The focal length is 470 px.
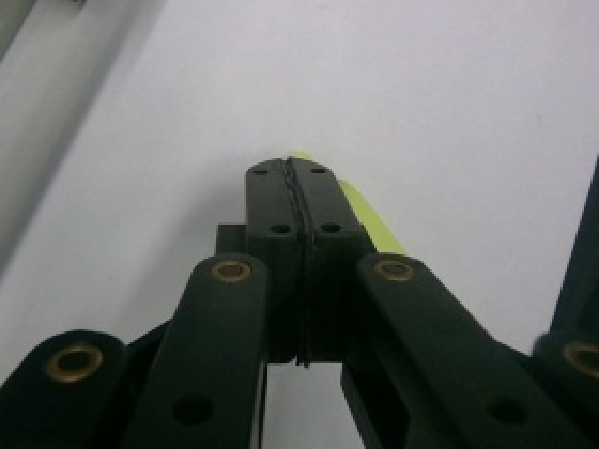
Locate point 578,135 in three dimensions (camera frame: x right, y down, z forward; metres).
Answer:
(0.081, -0.026, 0.143)

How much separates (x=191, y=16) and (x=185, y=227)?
0.174ft

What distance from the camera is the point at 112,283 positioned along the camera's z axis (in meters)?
0.101

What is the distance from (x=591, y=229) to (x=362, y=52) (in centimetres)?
13.3

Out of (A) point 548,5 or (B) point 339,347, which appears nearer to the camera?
(B) point 339,347

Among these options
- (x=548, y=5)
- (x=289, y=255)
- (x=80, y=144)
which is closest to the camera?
(x=289, y=255)

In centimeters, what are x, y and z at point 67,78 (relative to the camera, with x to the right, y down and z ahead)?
(-5.4, -3.4, 10.3)

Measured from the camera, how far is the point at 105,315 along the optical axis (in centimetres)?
10.0

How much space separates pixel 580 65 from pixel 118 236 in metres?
0.141

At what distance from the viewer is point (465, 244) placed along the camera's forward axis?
128 mm

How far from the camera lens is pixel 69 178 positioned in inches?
3.97

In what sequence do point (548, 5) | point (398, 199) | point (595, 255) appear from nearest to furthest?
point (398, 199) → point (548, 5) → point (595, 255)

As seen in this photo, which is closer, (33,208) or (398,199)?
(33,208)

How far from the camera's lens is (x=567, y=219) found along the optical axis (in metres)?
0.139

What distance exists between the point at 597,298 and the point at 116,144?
0.182 metres

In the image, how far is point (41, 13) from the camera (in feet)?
0.335

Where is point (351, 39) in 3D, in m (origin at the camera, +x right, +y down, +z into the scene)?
(0.014, -0.049, 0.125)

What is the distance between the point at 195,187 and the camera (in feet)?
0.357

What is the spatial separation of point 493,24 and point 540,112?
1.13 inches

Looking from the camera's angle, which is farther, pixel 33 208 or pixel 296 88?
pixel 296 88

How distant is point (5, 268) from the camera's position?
9.5 cm

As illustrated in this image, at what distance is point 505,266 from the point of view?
132 millimetres
